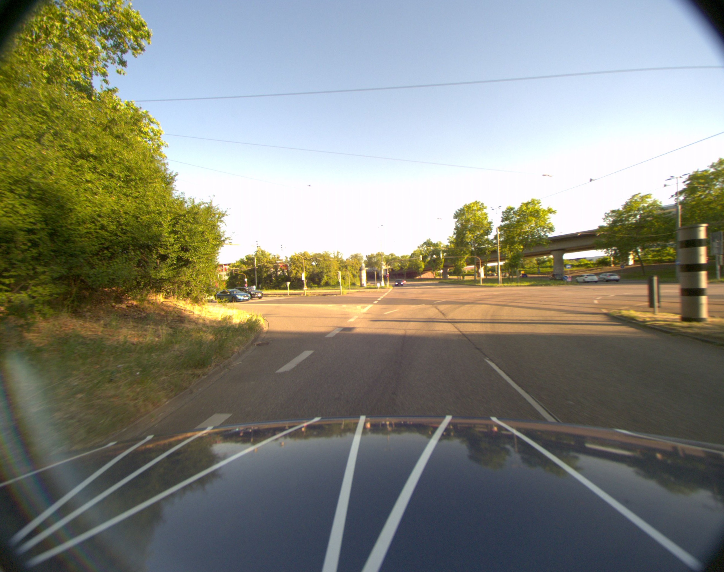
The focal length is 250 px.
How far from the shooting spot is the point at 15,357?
4.17 meters

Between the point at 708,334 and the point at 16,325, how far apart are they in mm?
13166

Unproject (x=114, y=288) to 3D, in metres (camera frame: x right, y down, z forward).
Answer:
(-5.74, 0.00, 5.86)

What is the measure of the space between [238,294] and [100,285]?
23.9 metres

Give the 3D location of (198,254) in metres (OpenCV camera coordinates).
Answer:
(-5.87, -1.22, 9.02)

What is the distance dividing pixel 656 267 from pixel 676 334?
81.2 meters

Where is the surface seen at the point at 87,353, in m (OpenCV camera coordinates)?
(-5.17, 1.21, 4.77)

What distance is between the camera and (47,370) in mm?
3864

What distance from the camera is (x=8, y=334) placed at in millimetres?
4716

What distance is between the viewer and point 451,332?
25.5ft

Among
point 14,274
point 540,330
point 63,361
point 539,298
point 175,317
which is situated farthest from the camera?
point 539,298

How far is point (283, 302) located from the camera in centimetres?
2593

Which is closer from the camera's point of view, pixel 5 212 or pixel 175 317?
pixel 5 212

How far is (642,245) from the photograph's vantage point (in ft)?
163

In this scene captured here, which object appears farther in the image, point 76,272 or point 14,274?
point 76,272

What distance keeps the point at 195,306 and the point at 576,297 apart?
2255 cm

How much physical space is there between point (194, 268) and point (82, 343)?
5.27 meters

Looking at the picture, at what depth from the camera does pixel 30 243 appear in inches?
182

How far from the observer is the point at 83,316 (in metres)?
6.57

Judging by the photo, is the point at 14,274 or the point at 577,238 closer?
the point at 14,274

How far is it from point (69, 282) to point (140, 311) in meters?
3.91

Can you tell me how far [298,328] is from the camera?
10.2 m

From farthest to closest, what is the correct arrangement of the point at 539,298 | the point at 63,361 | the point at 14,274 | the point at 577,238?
the point at 577,238
the point at 539,298
the point at 14,274
the point at 63,361
